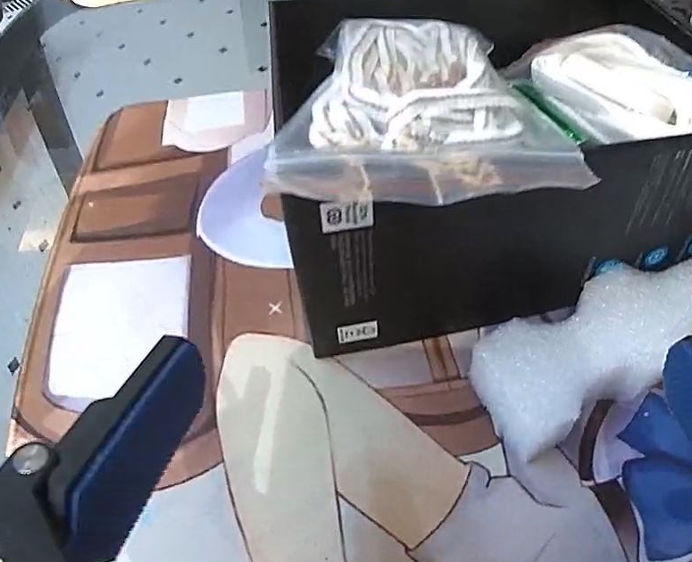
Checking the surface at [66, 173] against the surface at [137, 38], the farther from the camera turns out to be the surface at [137, 38].
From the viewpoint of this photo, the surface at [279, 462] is 161mm away.
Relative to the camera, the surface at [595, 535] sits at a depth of 137mm.
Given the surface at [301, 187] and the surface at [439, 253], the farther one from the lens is the surface at [439, 253].
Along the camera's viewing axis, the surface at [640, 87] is 160mm out.
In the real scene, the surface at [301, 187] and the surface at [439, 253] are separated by 46mm, point to point.
